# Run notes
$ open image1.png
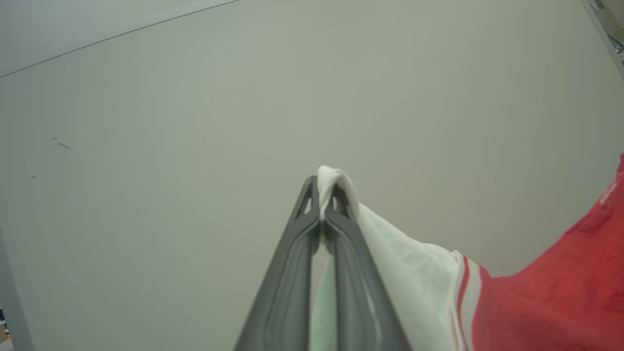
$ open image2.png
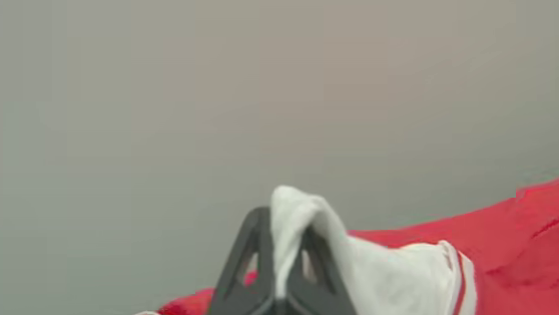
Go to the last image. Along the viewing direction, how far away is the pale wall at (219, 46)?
Its depth is about 456 millimeters.

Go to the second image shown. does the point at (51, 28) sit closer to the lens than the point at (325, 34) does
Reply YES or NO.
YES

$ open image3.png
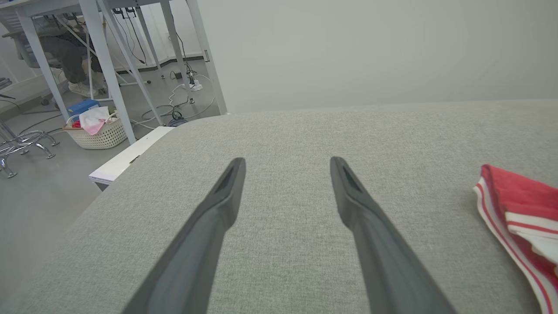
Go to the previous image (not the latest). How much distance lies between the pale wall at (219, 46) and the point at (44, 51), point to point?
Close to 152 millimeters.

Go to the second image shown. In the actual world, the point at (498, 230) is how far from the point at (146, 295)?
Somewhere around 385 millimeters.

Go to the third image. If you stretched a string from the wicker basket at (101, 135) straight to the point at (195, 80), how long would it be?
About 1172 millimeters apart.

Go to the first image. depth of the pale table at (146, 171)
I'd estimate 372 millimeters.

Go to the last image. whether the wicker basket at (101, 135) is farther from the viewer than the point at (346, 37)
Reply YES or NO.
YES

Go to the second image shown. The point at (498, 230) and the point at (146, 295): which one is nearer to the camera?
The point at (498, 230), by the look of it.

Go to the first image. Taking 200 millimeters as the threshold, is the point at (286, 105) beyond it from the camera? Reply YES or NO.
YES

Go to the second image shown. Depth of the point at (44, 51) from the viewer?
411 millimeters or so.

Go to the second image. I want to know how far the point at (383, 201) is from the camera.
Around 581 millimeters.

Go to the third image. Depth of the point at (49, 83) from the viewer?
It's 1261 millimeters away.

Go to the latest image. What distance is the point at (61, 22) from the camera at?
It's roughly 1739 millimeters from the lens.

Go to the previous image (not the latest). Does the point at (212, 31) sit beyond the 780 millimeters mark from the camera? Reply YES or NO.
NO

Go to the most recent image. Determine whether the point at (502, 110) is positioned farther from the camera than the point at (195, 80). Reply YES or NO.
NO

